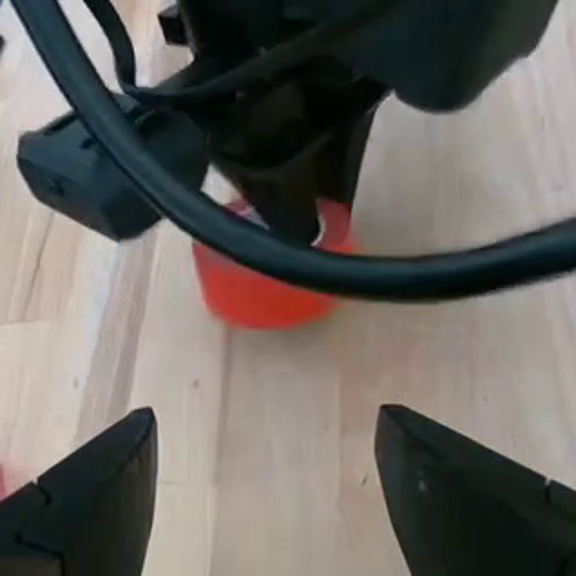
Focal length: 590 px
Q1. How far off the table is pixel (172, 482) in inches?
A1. Relative to the table, the height of pixel (172, 482) is 0.0 in.

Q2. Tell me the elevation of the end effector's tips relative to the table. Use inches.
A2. The fingertips are 4.4 in off the table.

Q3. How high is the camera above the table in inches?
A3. The lens's height over the table is 8.4 in.

